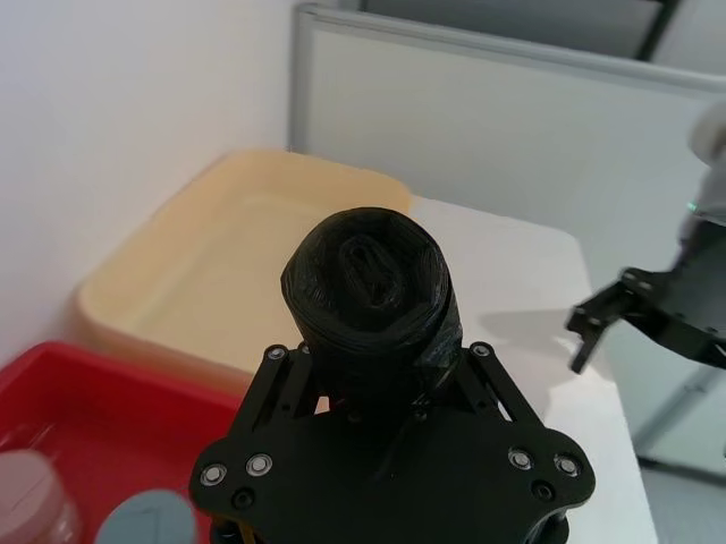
Query: How far is the point at column 136, row 279 from the point at column 701, row 470? I need it in millimeters. Format: JSON
Result: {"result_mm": 1743}
Query: As seen in the photo, which lies farther from the camera: the point at column 641, row 424 or the point at column 162, row 314? Format: JSON
Result: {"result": "point at column 641, row 424"}
Query: Judge whether the point at column 313, row 510 lies more than 50 millimetres away from the camera. Format: JSON
Result: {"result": true}
